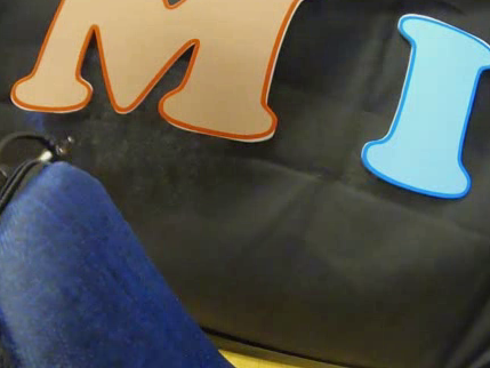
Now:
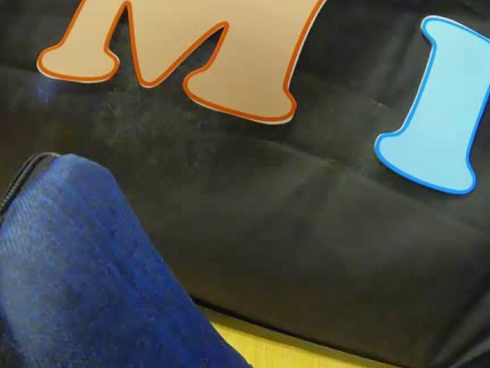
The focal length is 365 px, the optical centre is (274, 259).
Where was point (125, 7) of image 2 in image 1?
[93, 31]
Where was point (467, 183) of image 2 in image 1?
[462, 185]
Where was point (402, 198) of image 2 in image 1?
[395, 207]
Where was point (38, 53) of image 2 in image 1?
[11, 85]
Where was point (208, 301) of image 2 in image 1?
[210, 327]
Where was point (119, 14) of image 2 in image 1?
[87, 39]
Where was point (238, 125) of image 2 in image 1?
[219, 145]
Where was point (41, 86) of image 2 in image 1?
[18, 119]
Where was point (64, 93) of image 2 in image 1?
[41, 125]
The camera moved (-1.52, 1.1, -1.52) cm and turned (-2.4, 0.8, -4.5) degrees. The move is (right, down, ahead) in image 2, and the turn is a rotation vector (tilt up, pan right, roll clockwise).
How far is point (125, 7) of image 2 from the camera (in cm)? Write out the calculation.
In image 1: (93, 31)
Lens distortion: too large to triangulate
Depth by eye ≈ 34.4 cm
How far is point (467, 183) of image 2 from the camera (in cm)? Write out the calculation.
In image 1: (462, 185)
Lens distortion: too large to triangulate
Depth by eye ≈ 48.4 cm
